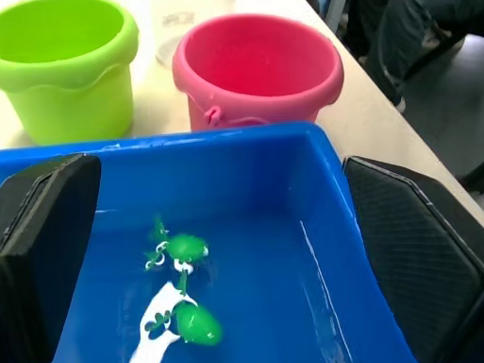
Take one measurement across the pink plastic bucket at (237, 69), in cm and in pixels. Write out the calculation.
Real size: about 10.5 cm
Endpoints: (173, 75), (341, 62)
Size in pixels = sqrt((341 - 173)^2 + (75 - 62)^2) = 169 px
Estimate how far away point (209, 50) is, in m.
0.27
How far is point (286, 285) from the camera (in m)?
0.20
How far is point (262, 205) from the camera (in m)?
0.23
